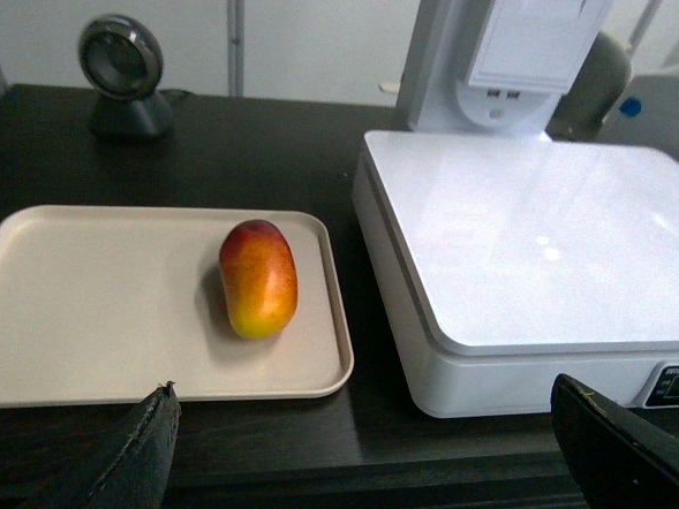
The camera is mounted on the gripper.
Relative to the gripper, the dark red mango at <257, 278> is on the left.
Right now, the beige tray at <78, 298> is 35 centimeters from the gripper tips.
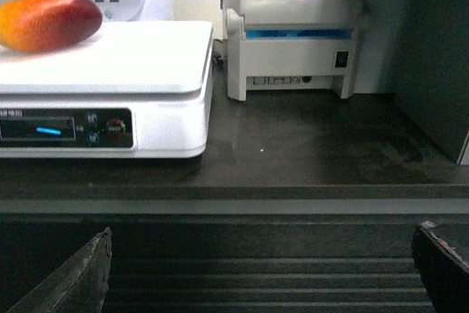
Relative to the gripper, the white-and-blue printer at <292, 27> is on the right.
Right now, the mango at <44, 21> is 37 centimeters from the gripper tips.
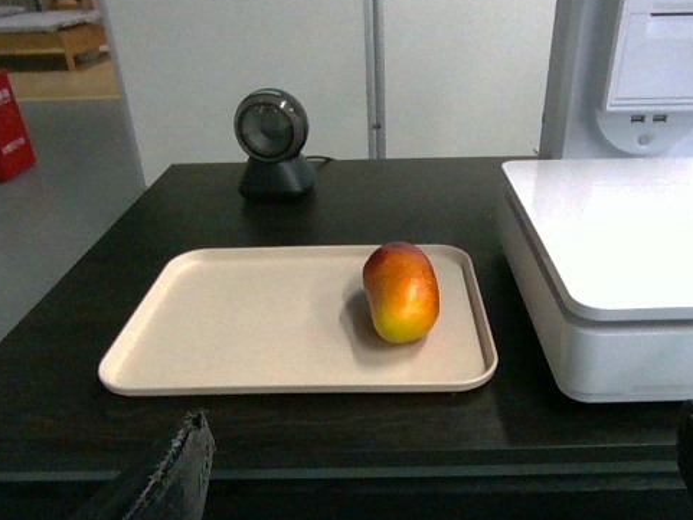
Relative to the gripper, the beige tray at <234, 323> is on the left.
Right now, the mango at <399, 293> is 35 centimeters from the gripper tips.
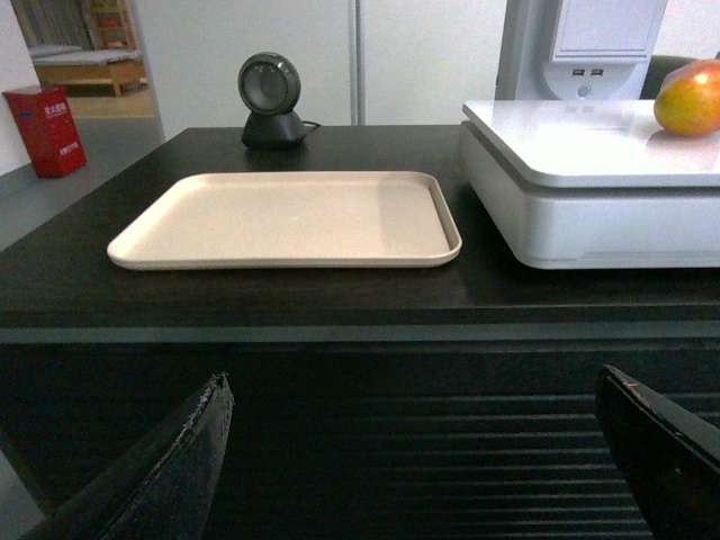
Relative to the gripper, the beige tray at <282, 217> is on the left.
